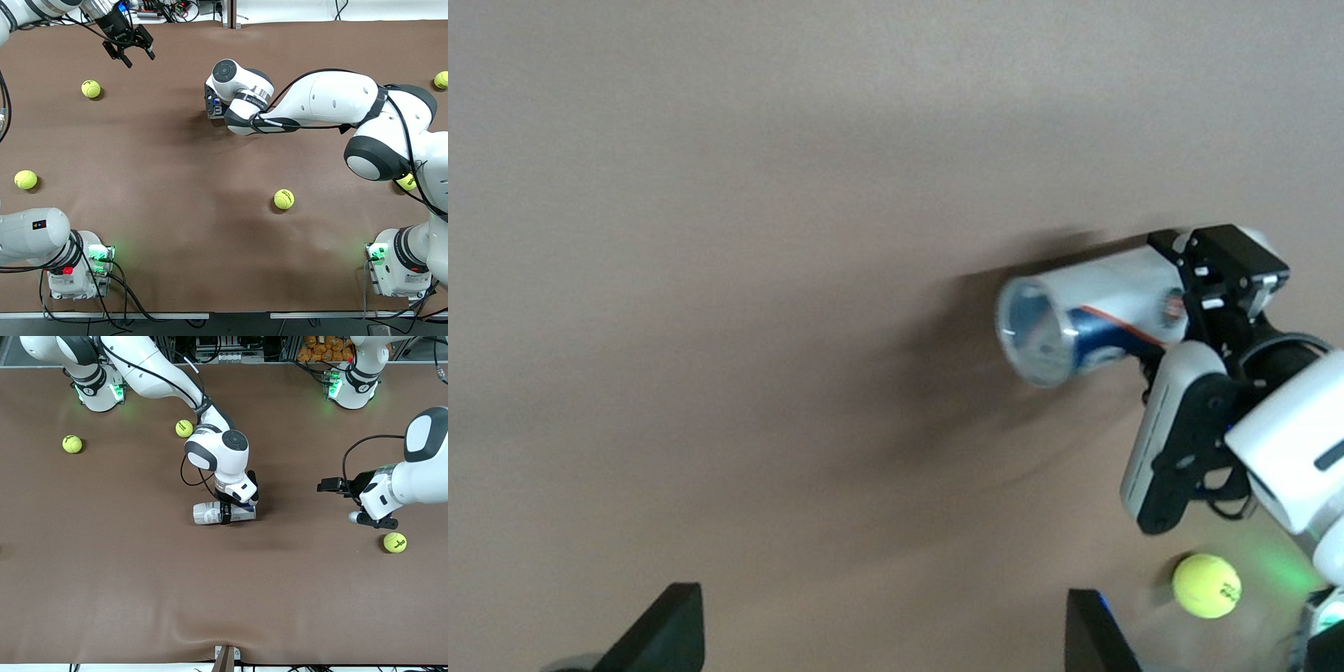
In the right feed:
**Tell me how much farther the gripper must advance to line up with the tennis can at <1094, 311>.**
The tennis can at <1094, 311>: 22.7 cm.

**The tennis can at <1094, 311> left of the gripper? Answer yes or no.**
no

